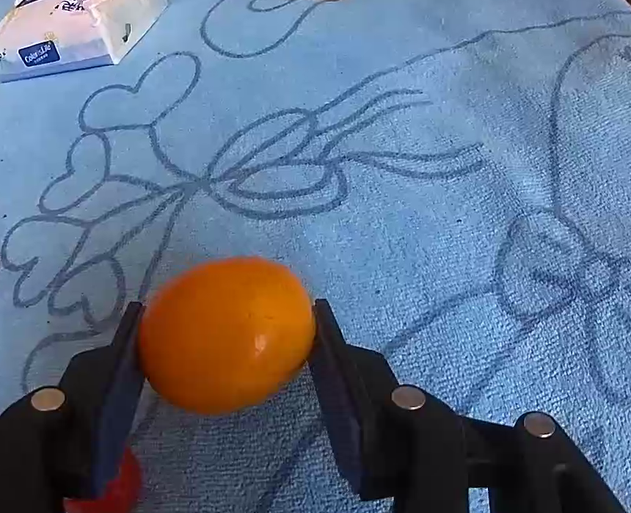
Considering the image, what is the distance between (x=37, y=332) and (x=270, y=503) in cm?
11.0

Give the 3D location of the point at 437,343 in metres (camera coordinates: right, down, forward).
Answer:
(0.038, 0.027, 0.133)

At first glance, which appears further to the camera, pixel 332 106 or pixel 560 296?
pixel 332 106

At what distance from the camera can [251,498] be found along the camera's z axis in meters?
0.114

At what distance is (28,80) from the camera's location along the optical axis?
263 mm

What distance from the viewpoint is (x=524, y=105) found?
173 millimetres

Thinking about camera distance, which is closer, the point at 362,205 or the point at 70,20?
the point at 362,205

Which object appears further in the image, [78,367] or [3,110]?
[3,110]

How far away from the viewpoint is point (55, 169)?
0.203 m

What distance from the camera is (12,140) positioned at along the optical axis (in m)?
0.226

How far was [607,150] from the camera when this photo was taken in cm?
14.7

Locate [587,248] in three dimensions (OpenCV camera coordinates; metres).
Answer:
(0.093, 0.001, 0.134)

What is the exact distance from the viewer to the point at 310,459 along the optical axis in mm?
119

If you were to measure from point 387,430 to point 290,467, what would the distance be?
5.4 cm

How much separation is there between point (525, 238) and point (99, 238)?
0.166 m

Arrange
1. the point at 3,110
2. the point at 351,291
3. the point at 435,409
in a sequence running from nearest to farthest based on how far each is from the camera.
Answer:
the point at 435,409
the point at 351,291
the point at 3,110

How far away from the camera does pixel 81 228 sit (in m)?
0.179

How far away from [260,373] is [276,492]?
0.045 metres

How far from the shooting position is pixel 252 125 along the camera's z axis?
199 millimetres

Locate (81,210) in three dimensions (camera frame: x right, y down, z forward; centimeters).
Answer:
(-10.5, -1.9, 18.4)

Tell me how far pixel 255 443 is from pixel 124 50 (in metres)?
0.252

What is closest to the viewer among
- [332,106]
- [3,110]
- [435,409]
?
[435,409]
